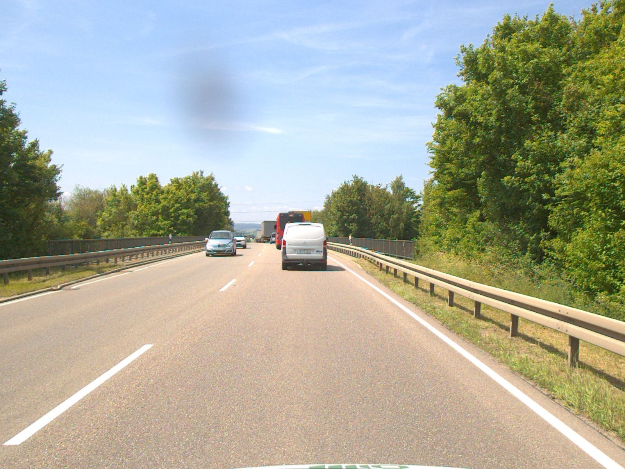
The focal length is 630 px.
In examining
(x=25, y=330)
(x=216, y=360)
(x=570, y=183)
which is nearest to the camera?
(x=216, y=360)

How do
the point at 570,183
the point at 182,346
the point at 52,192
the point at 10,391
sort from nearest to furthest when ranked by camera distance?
the point at 10,391, the point at 182,346, the point at 570,183, the point at 52,192

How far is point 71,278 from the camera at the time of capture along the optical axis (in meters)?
19.4

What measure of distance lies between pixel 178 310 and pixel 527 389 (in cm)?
765

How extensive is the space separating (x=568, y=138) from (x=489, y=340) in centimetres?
839

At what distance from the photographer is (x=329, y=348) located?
8.39m

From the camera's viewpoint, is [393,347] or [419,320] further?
[419,320]

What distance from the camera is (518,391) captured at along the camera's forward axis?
6165 millimetres

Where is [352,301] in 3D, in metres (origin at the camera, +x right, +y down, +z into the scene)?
(0.90, 1.43, 14.12)

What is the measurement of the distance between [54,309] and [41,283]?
5592 mm

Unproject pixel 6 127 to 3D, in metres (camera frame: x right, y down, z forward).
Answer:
(-10.57, -3.53, 21.99)

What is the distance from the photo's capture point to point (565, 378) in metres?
6.29

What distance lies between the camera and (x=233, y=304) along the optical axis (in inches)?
523

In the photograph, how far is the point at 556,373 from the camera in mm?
6473

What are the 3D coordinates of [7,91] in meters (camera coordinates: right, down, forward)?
(-10.93, -4.87, 22.77)

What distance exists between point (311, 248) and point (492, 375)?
17750 mm

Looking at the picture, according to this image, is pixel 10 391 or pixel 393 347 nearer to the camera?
pixel 10 391

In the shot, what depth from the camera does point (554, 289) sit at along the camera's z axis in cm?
1268

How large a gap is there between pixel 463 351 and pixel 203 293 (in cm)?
894

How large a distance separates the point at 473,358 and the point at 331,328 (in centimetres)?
303

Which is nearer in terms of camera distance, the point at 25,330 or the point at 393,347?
the point at 393,347

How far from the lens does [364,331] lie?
983 centimetres

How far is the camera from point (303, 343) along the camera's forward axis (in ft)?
28.9
